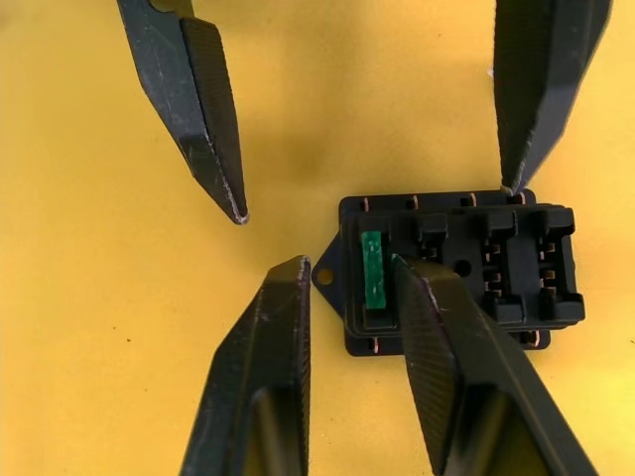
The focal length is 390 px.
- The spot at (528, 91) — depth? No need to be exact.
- Approx. 9 centimeters
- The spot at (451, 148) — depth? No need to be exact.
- Approx. 14 centimeters
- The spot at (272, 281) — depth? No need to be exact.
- Approx. 8 centimeters
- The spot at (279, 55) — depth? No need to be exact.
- Approx. 14 centimeters
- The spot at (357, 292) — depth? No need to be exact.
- Approx. 11 centimeters
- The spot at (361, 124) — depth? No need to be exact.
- Approx. 14 centimeters
